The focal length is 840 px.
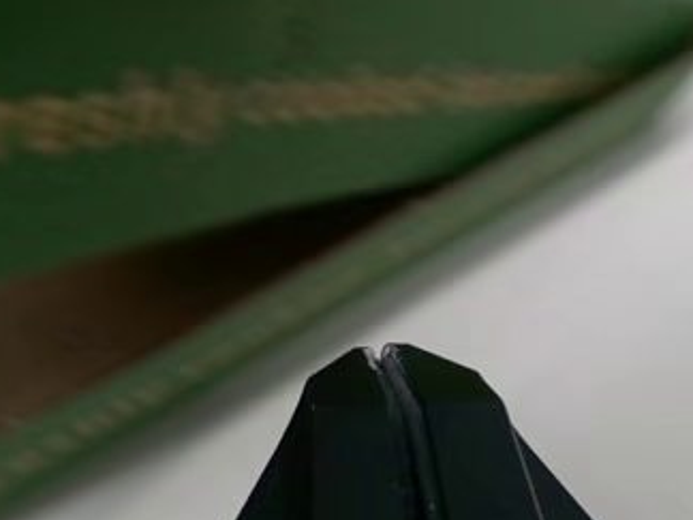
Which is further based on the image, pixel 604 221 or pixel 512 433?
pixel 604 221

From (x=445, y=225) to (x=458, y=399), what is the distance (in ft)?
0.355

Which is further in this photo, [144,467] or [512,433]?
[144,467]

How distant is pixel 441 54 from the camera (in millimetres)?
128

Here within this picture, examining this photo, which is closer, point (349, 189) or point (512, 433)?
point (512, 433)

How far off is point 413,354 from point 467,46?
0.209 feet

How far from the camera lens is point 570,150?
0.639ft

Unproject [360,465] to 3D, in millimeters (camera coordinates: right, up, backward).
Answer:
(1, -17, -69)

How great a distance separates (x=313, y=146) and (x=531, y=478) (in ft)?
0.215

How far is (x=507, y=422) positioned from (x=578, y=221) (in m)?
0.145

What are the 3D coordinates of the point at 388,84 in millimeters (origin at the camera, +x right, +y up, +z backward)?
(6, 25, -123)

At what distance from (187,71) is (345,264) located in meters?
0.077

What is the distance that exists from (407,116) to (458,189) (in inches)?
1.48

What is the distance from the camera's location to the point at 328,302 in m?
0.172

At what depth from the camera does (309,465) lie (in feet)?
0.229

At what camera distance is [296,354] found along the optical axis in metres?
0.182

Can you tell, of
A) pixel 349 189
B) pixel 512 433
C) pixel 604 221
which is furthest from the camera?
pixel 604 221

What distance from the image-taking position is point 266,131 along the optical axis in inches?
4.35

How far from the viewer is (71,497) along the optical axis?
0.154 metres

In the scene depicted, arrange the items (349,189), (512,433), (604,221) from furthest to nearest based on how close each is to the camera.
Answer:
(604,221), (349,189), (512,433)

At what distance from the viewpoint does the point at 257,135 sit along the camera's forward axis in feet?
0.361

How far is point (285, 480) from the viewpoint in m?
0.073

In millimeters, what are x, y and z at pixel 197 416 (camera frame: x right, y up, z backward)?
(-31, -32, -170)
